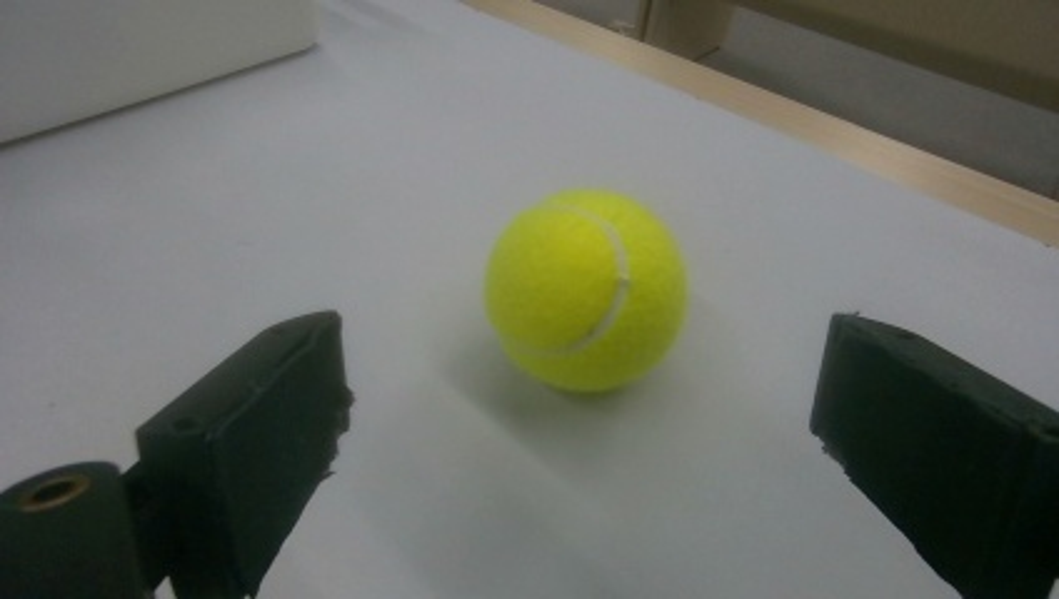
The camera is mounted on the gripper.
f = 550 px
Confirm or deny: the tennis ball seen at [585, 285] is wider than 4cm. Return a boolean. True
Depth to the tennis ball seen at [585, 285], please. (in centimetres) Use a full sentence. The camera sees the tennis ball seen at [585, 285] at a depth of 15.5cm.
